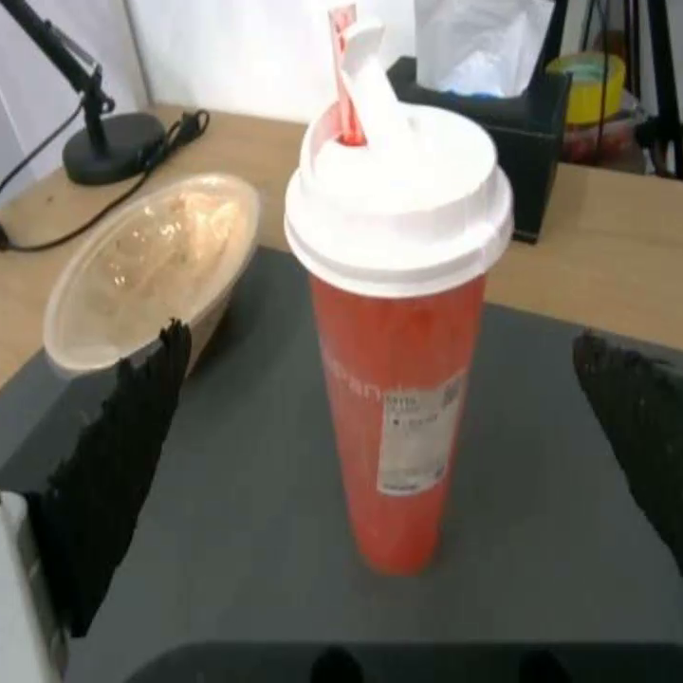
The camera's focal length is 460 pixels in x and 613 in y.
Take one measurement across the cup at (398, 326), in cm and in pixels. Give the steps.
Physical span ~ 18.6 cm
Opposite edges: (398, 162), (398, 573)
Apparent span = 573 - 162 = 411 px
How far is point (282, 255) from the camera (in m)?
0.49
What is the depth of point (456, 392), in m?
0.20
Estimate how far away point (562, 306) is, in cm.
41.6
